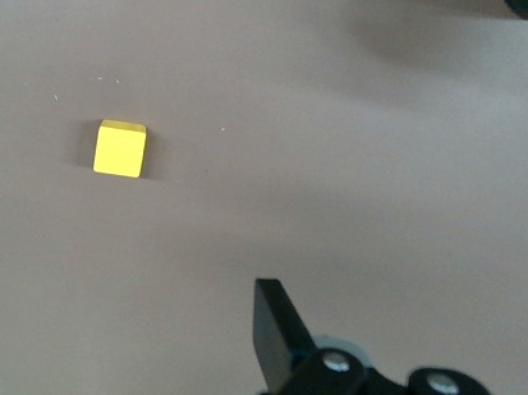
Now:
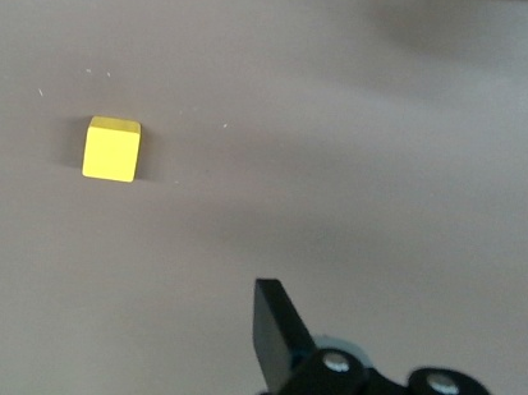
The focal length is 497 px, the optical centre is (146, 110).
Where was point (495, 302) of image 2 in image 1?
[476, 298]
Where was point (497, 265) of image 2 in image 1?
[477, 262]
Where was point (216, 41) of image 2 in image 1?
[215, 52]
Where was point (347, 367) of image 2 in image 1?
on the gripper
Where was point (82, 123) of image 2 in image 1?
[93, 125]
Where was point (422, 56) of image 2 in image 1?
[400, 67]
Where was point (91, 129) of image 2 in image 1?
[101, 129]
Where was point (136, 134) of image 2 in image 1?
[142, 134]
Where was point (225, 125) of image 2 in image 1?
[223, 129]
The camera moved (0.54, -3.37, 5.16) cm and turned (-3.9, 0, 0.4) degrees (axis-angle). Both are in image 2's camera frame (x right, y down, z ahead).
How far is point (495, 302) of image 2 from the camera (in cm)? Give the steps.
Match in image 1: (476, 298)
Lens distortion: small
Corrected for the turn = (476, 298) rotated by (3.9, 0, -0.4) degrees = (470, 258)
Shift in y = 258 - 302 = -44 px
Pixels from centre = 258 - 110 = 148 px
Depth = (focal length · move down - pixels from centre · move ahead) / shift = (497 · (-3.37) - 148 · 5.16) / (-44) = (-1674.89 - 763.68) / (-44) = -2438.57 / (-44) = 55.4 cm
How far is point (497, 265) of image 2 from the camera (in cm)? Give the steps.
Match in image 1: (477, 262)
Lens distortion: too large to triangulate
Estimated depth ≈ 54.4 cm
